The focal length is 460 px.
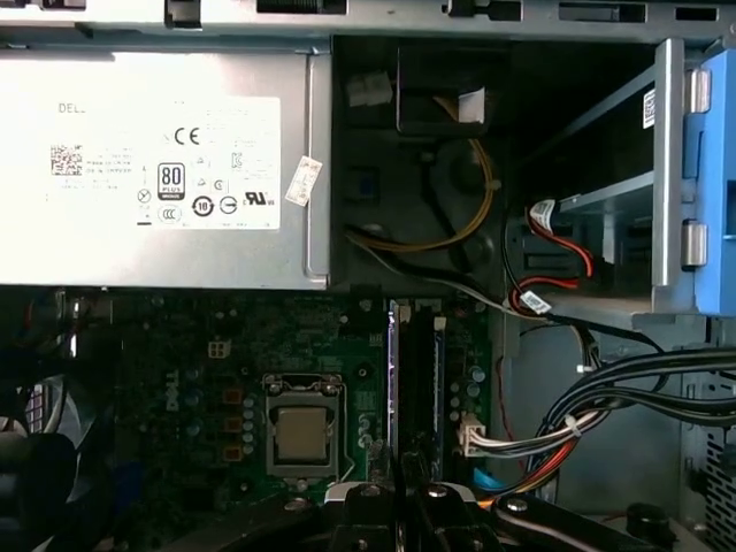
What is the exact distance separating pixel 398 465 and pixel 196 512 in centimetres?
20.9

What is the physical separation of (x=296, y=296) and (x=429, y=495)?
196 mm

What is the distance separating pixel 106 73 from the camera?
0.474 ft

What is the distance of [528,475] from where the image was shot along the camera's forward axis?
244 mm

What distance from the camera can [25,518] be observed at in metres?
0.178

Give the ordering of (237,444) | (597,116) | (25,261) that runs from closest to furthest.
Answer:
(25,261), (597,116), (237,444)

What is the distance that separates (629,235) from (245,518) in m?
0.290

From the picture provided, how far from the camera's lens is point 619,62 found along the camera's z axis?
15.6 centimetres

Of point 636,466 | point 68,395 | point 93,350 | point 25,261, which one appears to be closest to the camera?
point 25,261

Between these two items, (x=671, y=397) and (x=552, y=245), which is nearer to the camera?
(x=671, y=397)

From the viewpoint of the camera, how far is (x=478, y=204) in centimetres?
29.9

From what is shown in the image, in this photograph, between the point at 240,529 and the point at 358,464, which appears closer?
the point at 240,529

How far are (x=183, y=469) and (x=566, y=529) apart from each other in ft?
0.866

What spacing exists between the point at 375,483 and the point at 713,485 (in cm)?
29.6

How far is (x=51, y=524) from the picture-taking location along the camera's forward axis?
19.5 cm

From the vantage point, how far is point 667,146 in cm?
14.2

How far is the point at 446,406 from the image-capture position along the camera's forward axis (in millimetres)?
282

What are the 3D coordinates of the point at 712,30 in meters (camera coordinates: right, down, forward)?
(0.107, -0.078, 0.139)

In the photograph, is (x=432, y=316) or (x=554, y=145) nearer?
(x=554, y=145)

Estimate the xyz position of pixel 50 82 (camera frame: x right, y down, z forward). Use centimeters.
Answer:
(-10.1, -6.4, 14.4)

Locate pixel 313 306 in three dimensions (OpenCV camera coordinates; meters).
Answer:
(-0.034, 0.015, 0.289)

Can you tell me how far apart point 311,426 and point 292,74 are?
0.209 m

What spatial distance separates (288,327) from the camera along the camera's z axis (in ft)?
0.949
